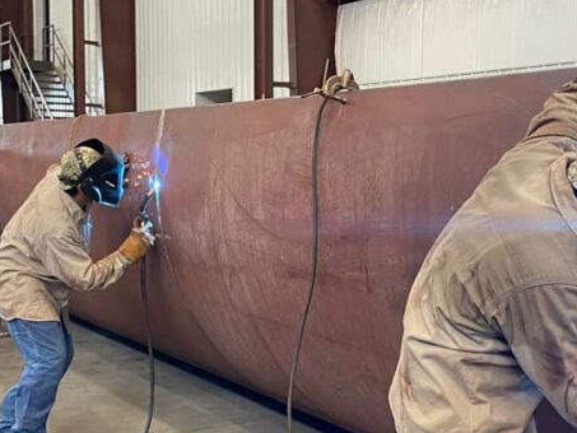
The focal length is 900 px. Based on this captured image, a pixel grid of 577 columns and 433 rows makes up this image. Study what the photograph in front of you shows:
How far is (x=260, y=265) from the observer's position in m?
4.27

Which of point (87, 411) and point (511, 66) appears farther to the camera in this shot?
point (511, 66)

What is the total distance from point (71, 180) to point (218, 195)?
0.71 meters

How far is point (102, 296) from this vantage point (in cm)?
659

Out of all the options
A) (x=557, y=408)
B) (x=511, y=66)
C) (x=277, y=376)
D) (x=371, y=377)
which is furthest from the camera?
(x=511, y=66)

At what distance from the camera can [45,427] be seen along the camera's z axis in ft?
15.4

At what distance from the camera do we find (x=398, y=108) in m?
3.41

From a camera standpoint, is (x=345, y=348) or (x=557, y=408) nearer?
(x=557, y=408)

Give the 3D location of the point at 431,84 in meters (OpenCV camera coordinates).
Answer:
(0.54, -0.49, 3.34)

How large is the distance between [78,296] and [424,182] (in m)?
4.49

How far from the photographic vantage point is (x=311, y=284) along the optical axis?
12.7 ft

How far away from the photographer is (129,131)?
5601mm

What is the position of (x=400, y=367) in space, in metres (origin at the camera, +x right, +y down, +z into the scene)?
(0.29, 0.38, 2.29)

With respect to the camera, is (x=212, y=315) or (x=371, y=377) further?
(x=212, y=315)

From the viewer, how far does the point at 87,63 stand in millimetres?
13913

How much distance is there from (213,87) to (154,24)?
1.79 m

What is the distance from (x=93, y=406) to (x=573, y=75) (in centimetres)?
390

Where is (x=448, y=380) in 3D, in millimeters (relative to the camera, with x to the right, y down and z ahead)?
(375, 381, 2090)

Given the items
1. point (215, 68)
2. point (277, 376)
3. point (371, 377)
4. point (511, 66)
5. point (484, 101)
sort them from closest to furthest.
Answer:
point (484, 101), point (371, 377), point (277, 376), point (511, 66), point (215, 68)

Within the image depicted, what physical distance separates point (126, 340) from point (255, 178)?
3521 mm

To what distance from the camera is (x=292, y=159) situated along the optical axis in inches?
157

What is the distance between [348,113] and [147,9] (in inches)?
358

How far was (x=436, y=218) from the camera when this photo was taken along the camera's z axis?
3.20 meters
